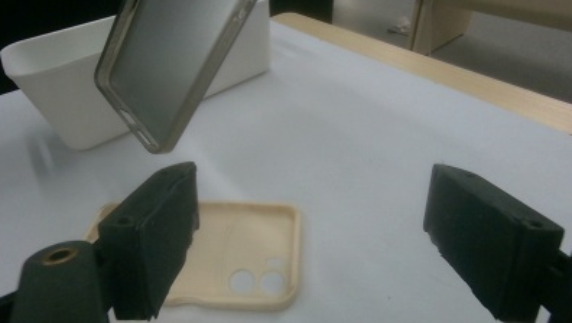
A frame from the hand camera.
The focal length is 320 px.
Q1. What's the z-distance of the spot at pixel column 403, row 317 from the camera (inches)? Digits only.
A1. 7.6

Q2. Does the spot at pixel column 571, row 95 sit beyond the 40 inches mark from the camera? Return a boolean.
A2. True

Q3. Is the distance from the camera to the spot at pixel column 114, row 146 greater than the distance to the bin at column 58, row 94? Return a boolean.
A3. True

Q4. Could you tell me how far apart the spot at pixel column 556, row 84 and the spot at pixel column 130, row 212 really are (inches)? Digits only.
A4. 81.3

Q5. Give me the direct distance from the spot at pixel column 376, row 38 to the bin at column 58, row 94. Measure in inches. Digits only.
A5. 81.3

